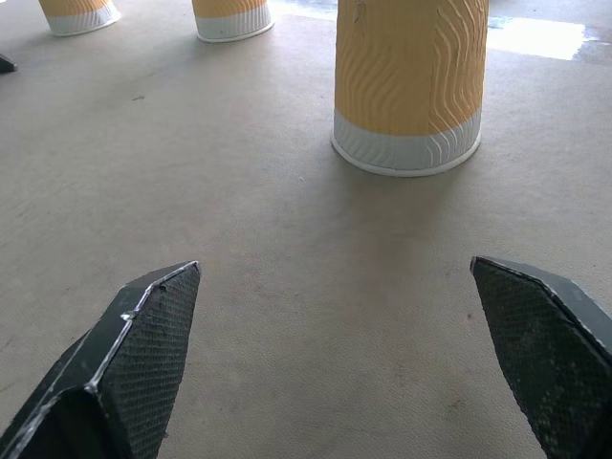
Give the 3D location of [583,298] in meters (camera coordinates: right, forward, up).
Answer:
(0.052, 0.067, -0.013)

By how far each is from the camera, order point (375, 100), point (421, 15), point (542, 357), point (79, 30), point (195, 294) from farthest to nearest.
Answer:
point (79, 30) → point (375, 100) → point (421, 15) → point (195, 294) → point (542, 357)

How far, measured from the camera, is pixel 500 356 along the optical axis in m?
0.091

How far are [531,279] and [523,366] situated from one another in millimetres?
19

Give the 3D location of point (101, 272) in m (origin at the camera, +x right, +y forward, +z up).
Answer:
(-0.076, 0.143, -0.016)

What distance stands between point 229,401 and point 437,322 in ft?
0.216

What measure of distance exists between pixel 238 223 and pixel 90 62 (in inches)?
10.75

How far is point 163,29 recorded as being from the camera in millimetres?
368

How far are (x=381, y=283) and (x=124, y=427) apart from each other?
8.8cm

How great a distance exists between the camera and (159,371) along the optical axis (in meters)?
0.075

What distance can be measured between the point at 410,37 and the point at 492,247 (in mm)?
80

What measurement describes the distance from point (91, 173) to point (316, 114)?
4.85 inches

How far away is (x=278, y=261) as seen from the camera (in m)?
0.139

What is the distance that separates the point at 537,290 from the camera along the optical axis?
72 millimetres

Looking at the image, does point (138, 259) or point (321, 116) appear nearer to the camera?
point (138, 259)

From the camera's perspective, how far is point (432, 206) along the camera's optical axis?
15.1 centimetres

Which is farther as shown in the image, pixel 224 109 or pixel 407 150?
pixel 224 109

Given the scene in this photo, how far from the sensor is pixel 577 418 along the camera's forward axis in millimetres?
63

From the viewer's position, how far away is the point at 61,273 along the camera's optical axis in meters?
0.145

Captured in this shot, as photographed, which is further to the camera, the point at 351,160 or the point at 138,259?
the point at 351,160

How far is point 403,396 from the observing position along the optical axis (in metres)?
0.101

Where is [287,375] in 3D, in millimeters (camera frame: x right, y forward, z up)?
(-4, 109, -43)

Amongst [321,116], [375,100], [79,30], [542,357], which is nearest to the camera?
[542,357]
